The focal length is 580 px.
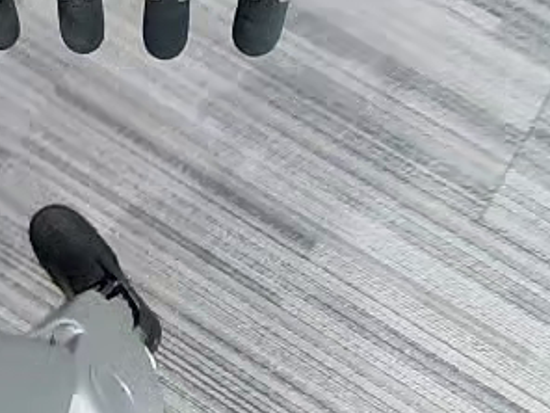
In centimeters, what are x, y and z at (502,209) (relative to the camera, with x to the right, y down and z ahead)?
(21.9, 0.2, 67.5)

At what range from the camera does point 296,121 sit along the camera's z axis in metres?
0.644

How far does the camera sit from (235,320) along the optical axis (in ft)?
1.983

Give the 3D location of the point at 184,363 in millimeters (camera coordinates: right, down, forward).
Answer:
(-89, 157, 589)

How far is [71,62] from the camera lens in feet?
1.977

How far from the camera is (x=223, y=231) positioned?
24.15 inches

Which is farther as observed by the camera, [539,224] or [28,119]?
[539,224]

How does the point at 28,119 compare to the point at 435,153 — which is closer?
the point at 28,119

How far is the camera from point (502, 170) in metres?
0.680

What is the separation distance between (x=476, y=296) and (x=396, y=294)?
0.077 meters

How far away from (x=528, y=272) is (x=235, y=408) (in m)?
0.320

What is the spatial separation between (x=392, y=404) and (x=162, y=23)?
53.0 centimetres

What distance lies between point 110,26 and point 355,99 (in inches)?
10.76

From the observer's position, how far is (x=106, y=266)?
553 mm

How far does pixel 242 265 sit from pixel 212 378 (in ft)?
0.380

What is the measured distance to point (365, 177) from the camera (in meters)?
0.651

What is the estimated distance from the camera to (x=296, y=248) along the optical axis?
626 millimetres

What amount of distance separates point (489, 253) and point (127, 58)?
41.8 cm

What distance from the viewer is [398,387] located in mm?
630

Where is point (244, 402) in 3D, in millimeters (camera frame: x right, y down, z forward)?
(-32, 192, 597)
